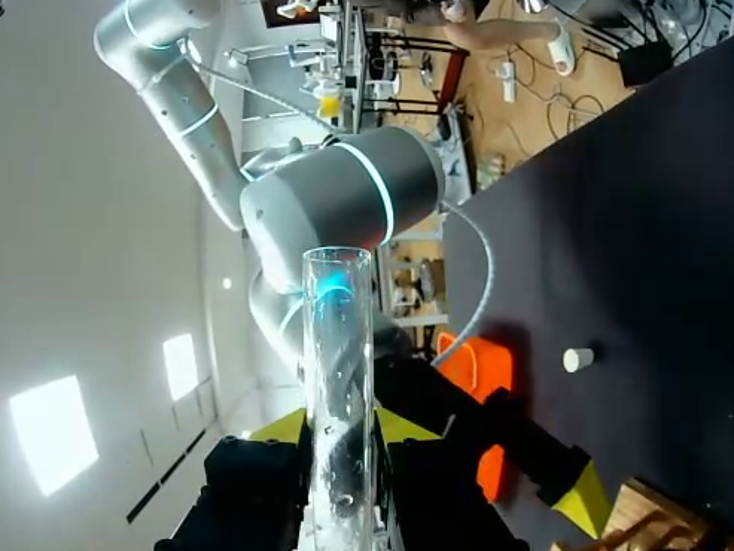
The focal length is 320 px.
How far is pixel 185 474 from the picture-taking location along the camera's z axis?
2.282m

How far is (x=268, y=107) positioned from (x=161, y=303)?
453.7 centimetres

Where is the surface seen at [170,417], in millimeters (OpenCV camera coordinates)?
(-1819, 1324, 2323)

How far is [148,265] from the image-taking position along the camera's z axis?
2.336 m

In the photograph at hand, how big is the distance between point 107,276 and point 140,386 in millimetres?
945

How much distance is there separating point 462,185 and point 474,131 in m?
0.395

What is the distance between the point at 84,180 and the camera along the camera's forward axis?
144.1cm

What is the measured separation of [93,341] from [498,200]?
2.334 meters

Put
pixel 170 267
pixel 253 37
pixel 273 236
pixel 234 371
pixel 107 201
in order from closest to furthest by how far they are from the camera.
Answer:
pixel 273 236 < pixel 107 201 < pixel 170 267 < pixel 234 371 < pixel 253 37

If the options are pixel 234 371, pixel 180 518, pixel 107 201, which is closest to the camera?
pixel 107 201

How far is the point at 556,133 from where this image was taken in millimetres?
1125

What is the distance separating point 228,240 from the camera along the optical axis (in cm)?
444.9

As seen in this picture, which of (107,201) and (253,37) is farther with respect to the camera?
(253,37)

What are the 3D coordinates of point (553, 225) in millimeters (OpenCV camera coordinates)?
(206, -57, 304)

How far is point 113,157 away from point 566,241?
2788 millimetres

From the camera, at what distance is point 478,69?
5.384 ft

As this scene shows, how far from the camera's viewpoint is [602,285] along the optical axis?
0.759 ft

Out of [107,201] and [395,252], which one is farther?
[395,252]

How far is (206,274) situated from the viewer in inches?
139.09

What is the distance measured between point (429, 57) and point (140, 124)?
2726 millimetres

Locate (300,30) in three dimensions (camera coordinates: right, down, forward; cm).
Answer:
(-120.3, -499.3, 487.6)

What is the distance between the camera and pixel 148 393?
2051 mm

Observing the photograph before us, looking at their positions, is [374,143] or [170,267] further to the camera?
[170,267]
